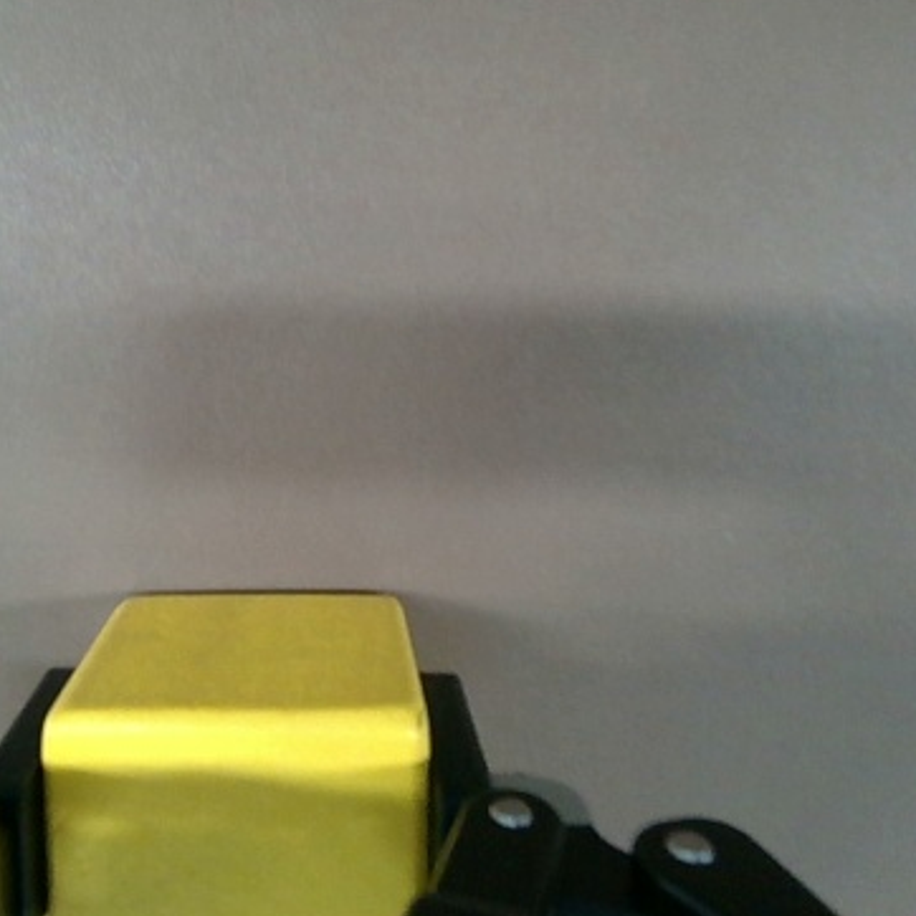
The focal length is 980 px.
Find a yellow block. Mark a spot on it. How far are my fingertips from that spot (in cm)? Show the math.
Where the fingertips would meet: at (258, 727), depth ≈ 16.4 cm
Yellow block: at (234, 773), depth ≈ 12.4 cm
Ahead = object depth - fingertip depth = 12.4 - 16.4 = -4.0 cm
Right of the fingertips ≈ 0.0 cm
Down from the fingertips ≈ -0.9 cm
Total distance = √(ahead² + right² + down²) = √((-4.0)² + 0.0² + (-0.9)²) = 4.1 cm
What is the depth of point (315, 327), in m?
0.164
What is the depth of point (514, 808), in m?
0.114
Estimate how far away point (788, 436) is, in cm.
16.7
